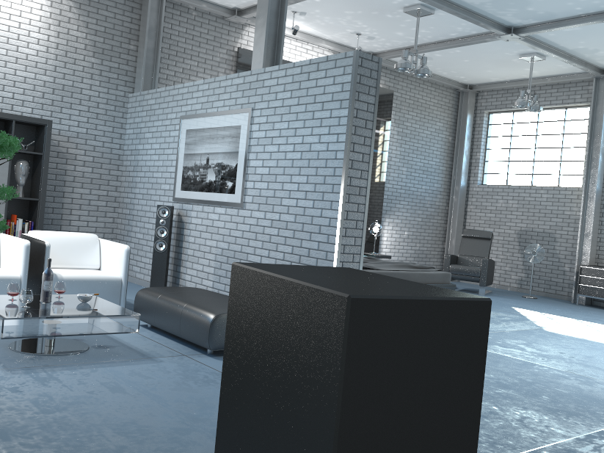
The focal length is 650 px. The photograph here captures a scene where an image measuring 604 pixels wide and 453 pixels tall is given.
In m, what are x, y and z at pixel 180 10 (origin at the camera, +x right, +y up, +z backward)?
(-1.74, 3.08, -9.29)

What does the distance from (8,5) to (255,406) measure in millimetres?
8510

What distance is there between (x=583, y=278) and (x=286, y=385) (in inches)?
442

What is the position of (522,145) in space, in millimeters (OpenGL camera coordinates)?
(4292, 1583, -12601)

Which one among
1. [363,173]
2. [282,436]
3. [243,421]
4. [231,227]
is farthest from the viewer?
[231,227]

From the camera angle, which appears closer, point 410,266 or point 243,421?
point 243,421

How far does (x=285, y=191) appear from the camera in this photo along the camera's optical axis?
19.9 ft

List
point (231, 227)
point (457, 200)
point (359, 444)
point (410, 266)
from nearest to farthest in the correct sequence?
point (359, 444) < point (231, 227) < point (410, 266) < point (457, 200)

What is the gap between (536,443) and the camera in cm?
346

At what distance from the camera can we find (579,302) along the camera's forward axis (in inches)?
438

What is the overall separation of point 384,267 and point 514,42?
158 inches

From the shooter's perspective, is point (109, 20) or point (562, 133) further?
point (562, 133)

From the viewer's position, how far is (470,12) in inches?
340

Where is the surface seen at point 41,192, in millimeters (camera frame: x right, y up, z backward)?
(-3072, 398, -7697)

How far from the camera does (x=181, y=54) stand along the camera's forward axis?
9.35 m

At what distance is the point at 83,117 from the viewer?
28.0ft

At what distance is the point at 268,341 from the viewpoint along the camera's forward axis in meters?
0.63

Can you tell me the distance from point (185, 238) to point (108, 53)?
9.88 feet

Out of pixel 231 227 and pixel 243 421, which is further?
pixel 231 227

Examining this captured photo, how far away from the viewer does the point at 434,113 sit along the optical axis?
42.4 ft

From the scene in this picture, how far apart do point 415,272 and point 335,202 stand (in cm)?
408

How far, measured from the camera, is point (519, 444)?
11.2 ft

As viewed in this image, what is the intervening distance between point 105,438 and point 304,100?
374cm
